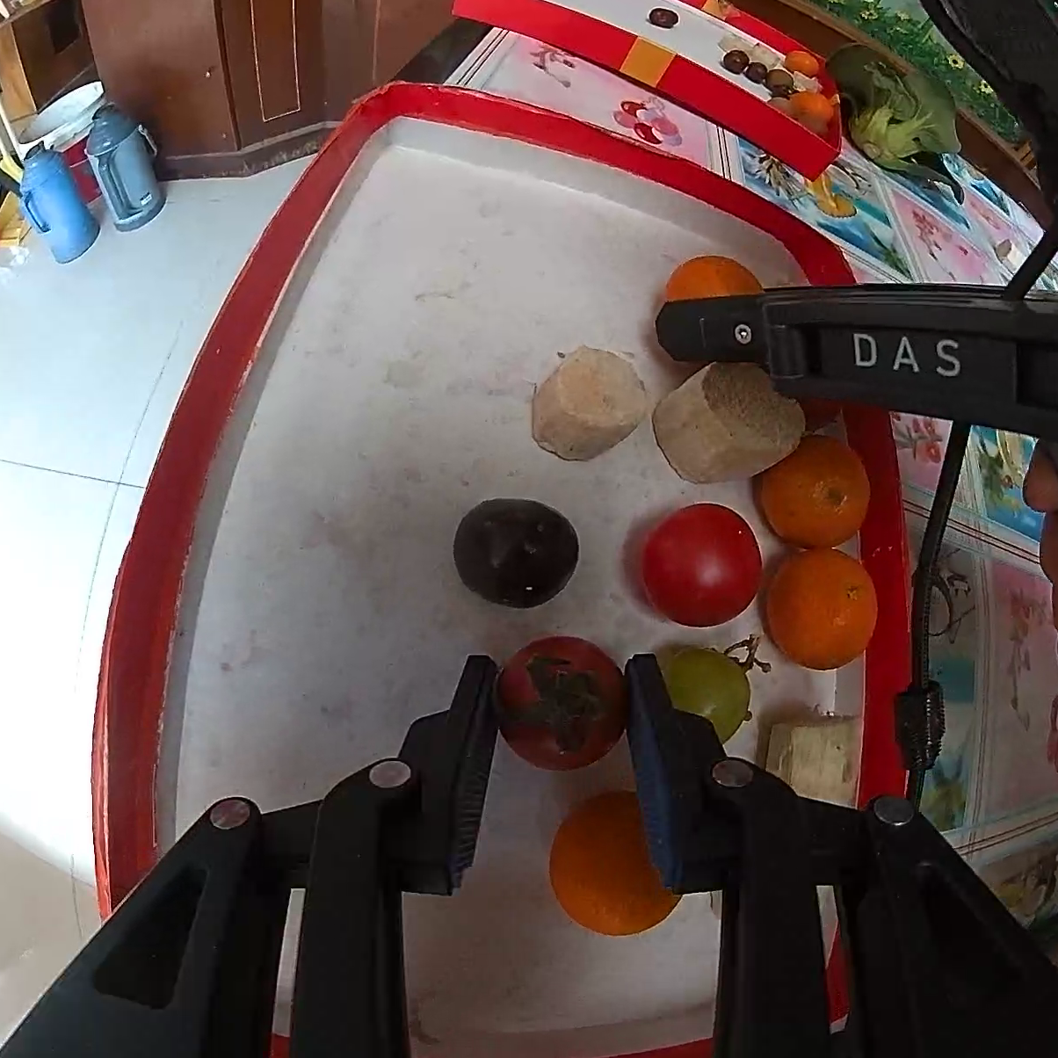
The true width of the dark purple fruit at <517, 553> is 1 inch.
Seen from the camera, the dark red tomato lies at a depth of 4 inches.
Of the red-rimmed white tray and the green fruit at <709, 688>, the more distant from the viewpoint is the green fruit.
